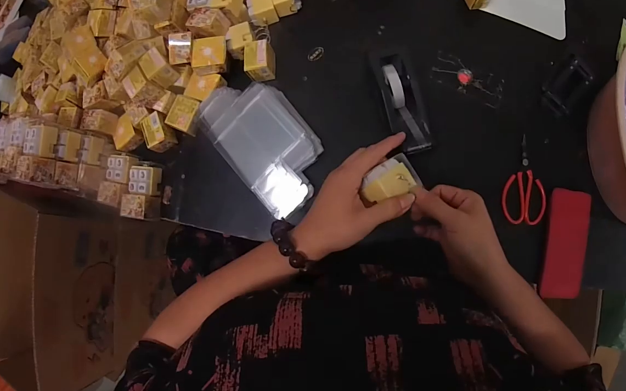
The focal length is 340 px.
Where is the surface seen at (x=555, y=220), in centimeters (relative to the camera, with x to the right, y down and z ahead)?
(34.8, 3.6, 39.5)

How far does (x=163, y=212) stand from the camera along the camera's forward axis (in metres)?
0.51

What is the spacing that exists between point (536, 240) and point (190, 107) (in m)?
0.56

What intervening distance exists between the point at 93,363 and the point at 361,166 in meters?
0.79

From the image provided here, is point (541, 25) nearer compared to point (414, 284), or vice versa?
point (414, 284)

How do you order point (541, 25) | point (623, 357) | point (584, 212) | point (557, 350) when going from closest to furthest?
point (557, 350)
point (584, 212)
point (541, 25)
point (623, 357)

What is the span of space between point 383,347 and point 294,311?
76mm

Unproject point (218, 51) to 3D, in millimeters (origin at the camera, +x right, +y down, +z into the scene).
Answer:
(-138, -203, 435)

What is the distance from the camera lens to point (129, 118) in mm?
484

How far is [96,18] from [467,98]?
23.72 inches

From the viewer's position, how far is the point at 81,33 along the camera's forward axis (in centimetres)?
41.5

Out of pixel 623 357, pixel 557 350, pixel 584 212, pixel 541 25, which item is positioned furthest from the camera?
pixel 623 357

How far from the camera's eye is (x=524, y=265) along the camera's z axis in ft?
1.39

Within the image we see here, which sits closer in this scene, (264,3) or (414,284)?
(414,284)

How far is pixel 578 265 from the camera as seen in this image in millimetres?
378

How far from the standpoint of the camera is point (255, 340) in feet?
0.78

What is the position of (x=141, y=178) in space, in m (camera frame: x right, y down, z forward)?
(-0.263, -0.026, 0.468)

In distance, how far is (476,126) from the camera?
0.44 metres

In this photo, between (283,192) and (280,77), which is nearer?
(283,192)

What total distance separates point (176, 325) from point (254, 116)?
11.04 inches

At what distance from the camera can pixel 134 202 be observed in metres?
0.46

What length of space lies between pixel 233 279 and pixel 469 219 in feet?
0.81

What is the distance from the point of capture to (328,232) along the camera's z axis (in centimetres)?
33.7
